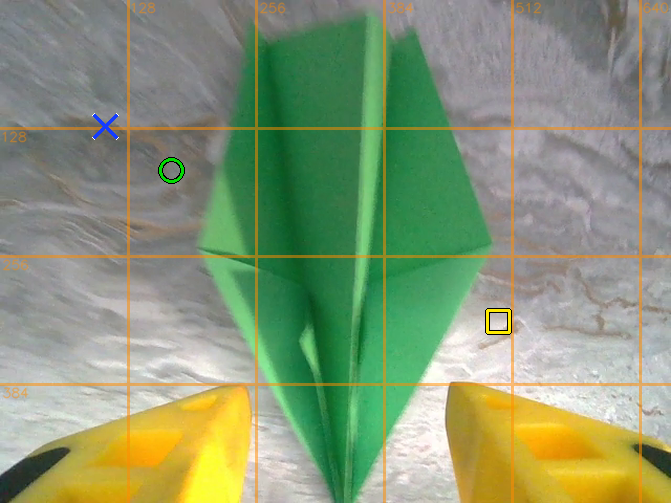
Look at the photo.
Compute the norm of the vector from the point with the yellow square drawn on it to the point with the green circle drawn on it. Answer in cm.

16.0 cm

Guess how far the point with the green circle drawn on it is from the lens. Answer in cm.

17.1 cm

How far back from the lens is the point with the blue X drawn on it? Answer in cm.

16.7 cm

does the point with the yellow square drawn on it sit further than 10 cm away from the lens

Yes

